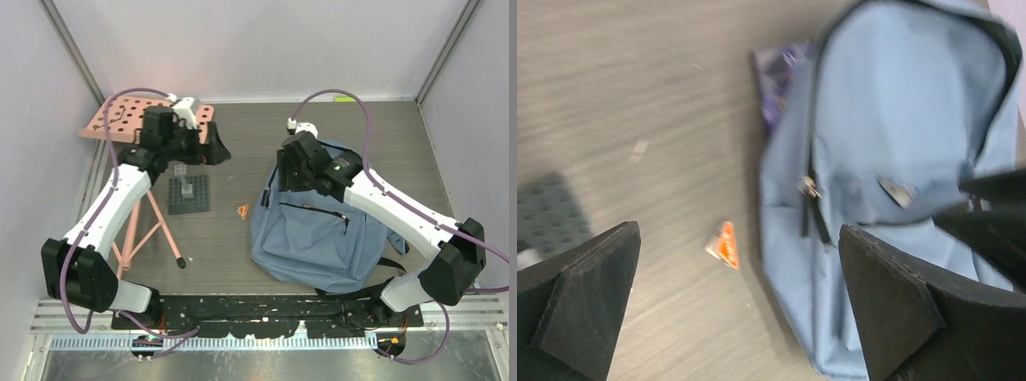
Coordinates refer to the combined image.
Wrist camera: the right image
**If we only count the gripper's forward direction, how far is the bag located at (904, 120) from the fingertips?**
It's 23.1 centimetres.

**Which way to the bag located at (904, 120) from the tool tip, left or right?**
Right, I think.

